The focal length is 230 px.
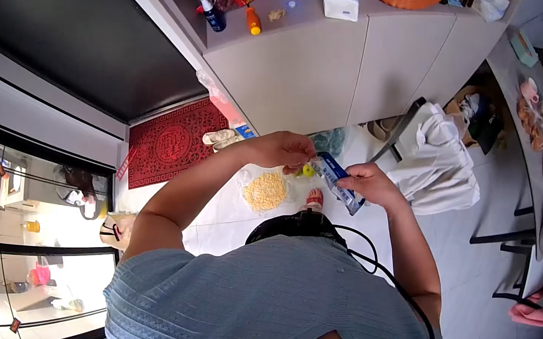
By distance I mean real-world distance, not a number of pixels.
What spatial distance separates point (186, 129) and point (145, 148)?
0.410 meters

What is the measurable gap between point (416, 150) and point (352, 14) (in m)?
0.460

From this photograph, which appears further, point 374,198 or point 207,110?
point 207,110

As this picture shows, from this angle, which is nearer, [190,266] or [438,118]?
[190,266]

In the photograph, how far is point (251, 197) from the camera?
1471 millimetres

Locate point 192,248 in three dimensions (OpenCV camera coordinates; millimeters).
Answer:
(-530, 551, 1459)

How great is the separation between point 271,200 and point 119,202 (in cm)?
132.8

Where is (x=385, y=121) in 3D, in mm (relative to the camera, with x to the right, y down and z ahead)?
(746, -301, 1353)

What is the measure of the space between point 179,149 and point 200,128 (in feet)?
0.722

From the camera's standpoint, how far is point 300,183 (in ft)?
4.667

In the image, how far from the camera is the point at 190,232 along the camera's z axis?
148.5 cm

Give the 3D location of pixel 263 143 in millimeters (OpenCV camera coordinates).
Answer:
(-13, -42, 370)

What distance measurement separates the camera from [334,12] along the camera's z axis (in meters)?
0.488

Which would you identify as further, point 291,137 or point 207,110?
point 207,110

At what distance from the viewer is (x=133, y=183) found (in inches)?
66.32

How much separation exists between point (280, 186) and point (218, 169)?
1.100 meters

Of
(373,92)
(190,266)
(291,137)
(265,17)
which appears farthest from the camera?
(373,92)

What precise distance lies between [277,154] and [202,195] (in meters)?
0.140

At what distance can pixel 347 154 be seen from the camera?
1.433 m

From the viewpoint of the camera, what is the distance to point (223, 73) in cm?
65.4

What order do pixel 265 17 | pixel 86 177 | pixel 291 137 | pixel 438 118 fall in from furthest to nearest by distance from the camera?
pixel 86 177 > pixel 265 17 > pixel 438 118 > pixel 291 137

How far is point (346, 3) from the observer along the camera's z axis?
451mm

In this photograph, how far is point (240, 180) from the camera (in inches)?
60.84
